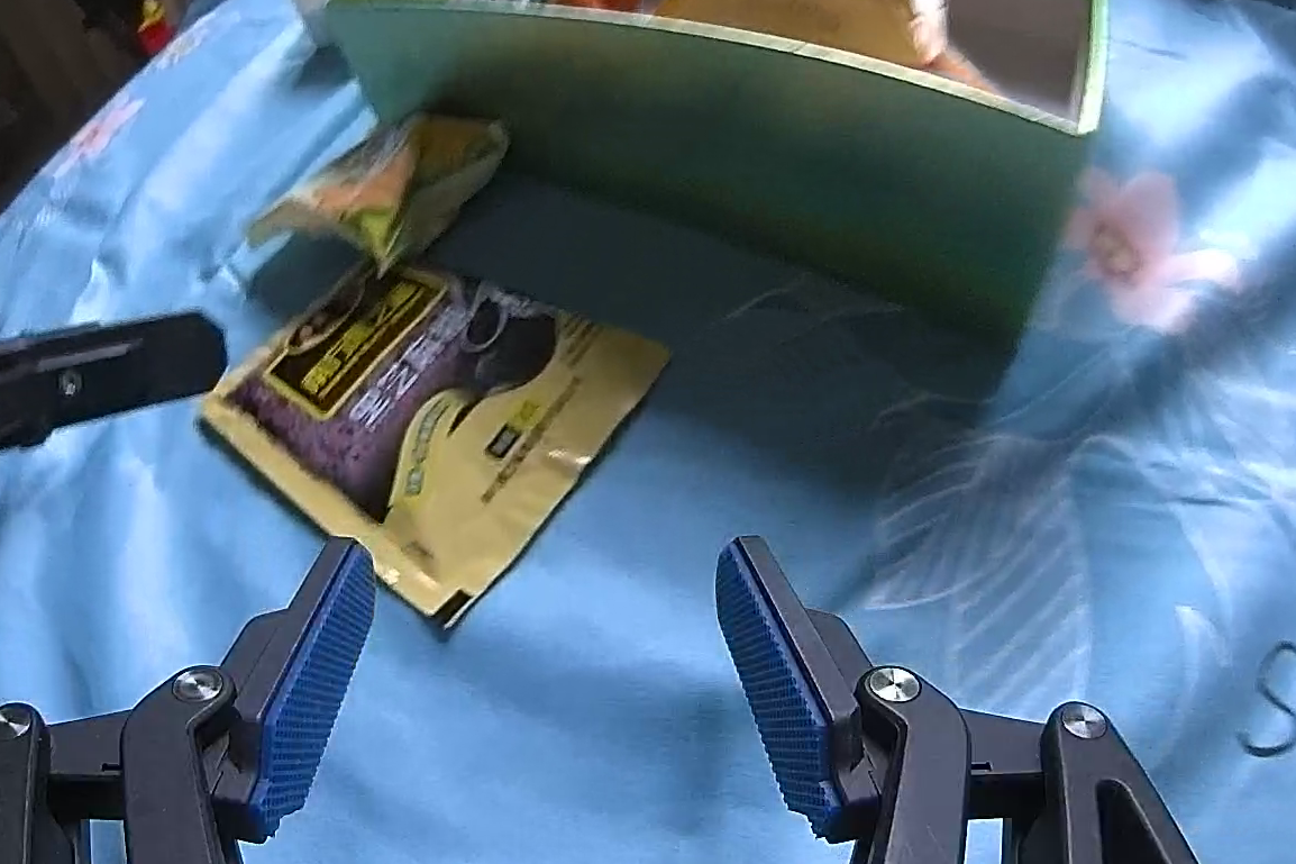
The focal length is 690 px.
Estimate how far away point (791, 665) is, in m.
0.082
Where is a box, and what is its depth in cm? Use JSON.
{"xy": [919, 187], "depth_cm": 14.4}
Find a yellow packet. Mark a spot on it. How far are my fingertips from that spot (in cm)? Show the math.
Where the fingertips would meet: pixel (553, 561), depth ≈ 12.9 cm
Yellow packet: pixel (426, 409), depth ≈ 18.4 cm
Forward = object depth - fingertip depth = 18.4 - 12.9 = 5.5 cm
Right of the fingertips ≈ -3.4 cm
Down from the fingertips ≈ -2.6 cm
Total distance = sqrt(forward^2 + right^2 + down^2) = sqrt(5.5^2 + (-3.4)^2 + (-2.6)^2) = 7.0 cm
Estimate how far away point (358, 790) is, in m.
0.128
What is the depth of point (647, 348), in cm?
18.5
